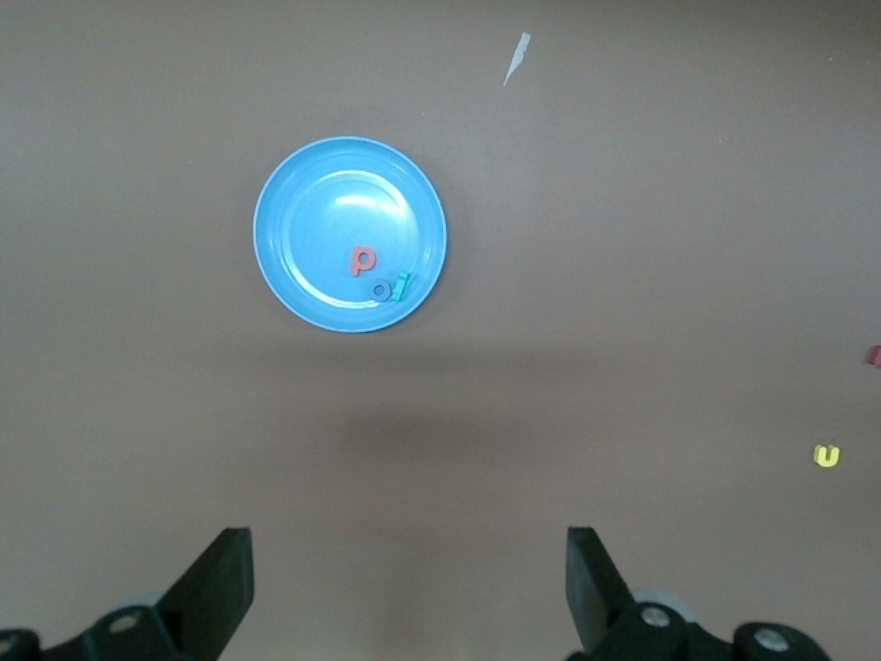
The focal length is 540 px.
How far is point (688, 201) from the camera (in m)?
0.567
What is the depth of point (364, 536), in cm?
62.6
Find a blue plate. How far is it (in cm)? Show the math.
Pixel: (350, 226)
Edge pixels: (349, 137), (349, 331)
Apparent span = 331 - 137 = 194 px
Actual span ≈ 19.8 cm
Distance = focal length · actual span / apparent span = 540 · 19.8 / 194 = 55.1 cm
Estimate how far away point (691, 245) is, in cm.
57.4
